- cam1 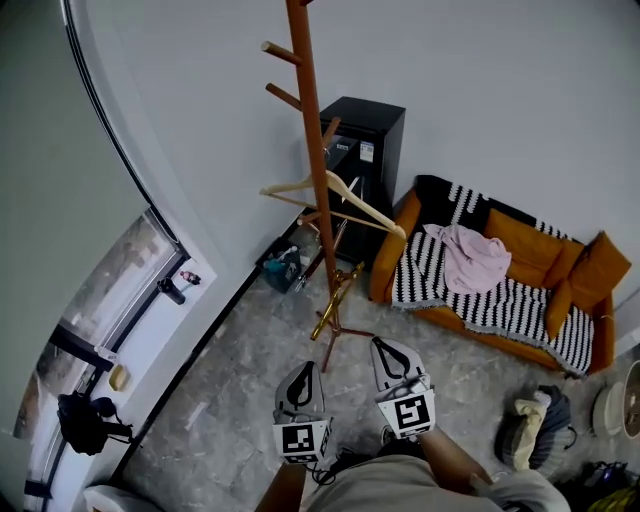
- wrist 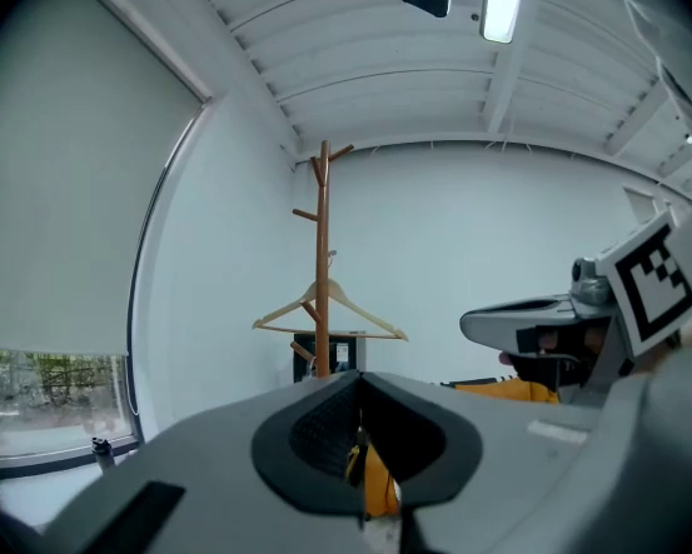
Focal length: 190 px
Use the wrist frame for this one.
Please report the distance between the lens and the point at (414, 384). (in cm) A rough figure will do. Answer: 9 centimeters
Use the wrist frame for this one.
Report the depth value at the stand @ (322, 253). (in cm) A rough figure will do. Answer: 49 centimeters
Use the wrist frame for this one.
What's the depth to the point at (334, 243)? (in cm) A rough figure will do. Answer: 157 centimeters
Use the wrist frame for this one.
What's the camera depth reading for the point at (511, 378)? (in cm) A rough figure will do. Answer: 94 centimeters
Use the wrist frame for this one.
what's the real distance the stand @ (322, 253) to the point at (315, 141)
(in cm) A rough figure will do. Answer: 182 centimeters
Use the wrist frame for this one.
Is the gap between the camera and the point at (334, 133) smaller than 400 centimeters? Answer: yep
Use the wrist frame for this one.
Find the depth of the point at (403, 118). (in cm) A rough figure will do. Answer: 141 centimeters
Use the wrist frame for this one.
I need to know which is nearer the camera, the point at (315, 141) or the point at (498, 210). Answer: the point at (498, 210)
